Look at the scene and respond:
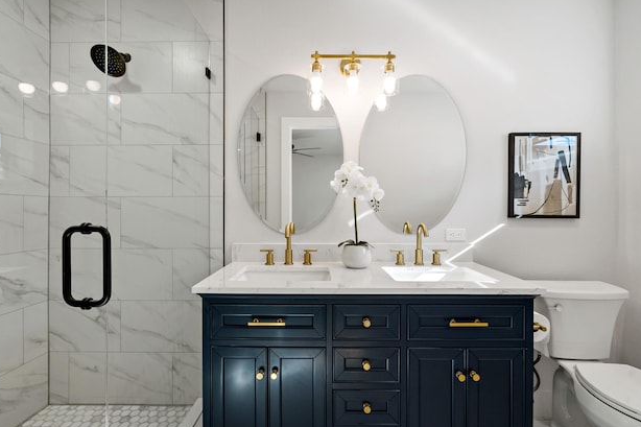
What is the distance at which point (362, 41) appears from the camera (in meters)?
2.23

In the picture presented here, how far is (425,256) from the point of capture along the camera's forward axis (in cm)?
222

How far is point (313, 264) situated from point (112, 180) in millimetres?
1222

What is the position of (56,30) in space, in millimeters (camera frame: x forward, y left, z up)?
(983, 708, 490)

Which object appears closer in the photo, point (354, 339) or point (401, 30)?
point (354, 339)

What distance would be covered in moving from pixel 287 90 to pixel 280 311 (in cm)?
132

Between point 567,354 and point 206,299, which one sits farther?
point 567,354

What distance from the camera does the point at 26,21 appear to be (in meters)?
0.90

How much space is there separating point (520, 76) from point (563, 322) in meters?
1.42

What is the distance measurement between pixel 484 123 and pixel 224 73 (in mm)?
1604

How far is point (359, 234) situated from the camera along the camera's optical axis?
225 centimetres

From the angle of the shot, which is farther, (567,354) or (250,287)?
(567,354)

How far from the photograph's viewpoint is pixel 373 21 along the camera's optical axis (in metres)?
2.22

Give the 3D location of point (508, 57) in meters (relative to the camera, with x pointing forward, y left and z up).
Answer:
(2.23, -1.14, 0.94)

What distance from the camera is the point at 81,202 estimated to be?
1.07m

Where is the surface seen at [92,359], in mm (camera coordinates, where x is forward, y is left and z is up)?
(1163, 720, -461)

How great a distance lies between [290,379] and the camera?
1580 mm

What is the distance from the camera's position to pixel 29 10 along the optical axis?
91cm

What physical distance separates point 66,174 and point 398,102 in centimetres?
178

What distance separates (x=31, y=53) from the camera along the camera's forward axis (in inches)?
35.5

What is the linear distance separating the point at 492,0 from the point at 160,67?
196 cm
